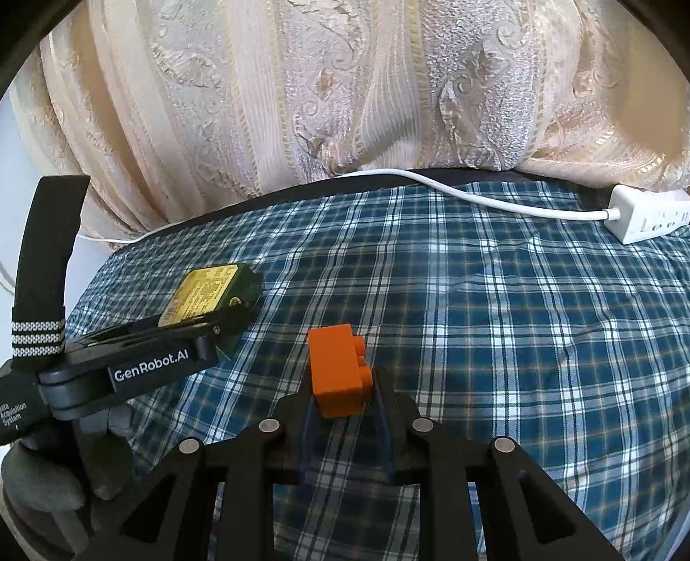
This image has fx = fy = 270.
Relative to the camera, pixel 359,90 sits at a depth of 21.7 cm.
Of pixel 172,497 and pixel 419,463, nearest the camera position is pixel 172,497.
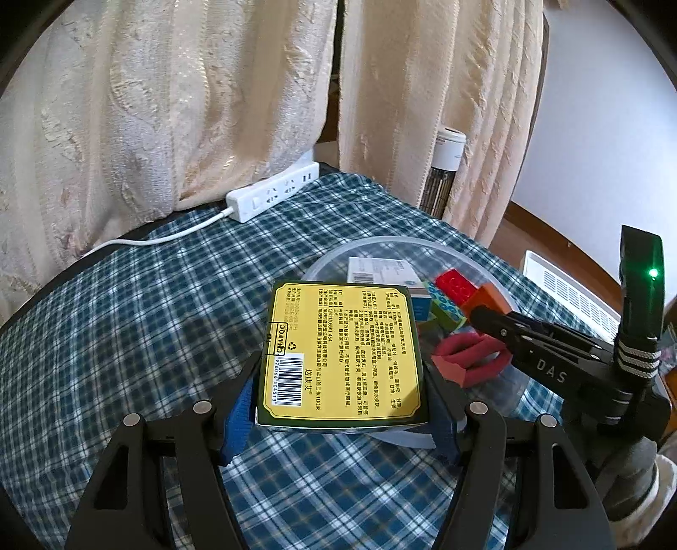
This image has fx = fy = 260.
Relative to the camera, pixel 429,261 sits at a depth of 31.5 cm.
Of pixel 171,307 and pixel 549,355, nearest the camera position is pixel 549,355.
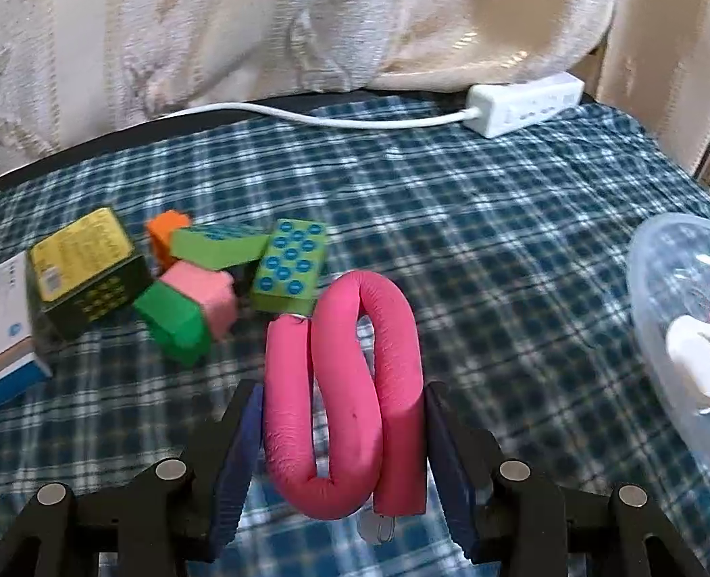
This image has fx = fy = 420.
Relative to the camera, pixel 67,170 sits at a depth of 31.6 cm.
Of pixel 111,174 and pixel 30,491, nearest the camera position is pixel 30,491.
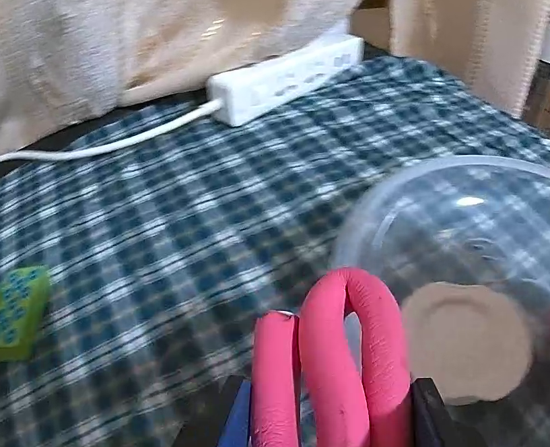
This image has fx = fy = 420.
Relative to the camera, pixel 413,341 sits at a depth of 17.0 cm.
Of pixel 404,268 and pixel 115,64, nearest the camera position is pixel 404,268.
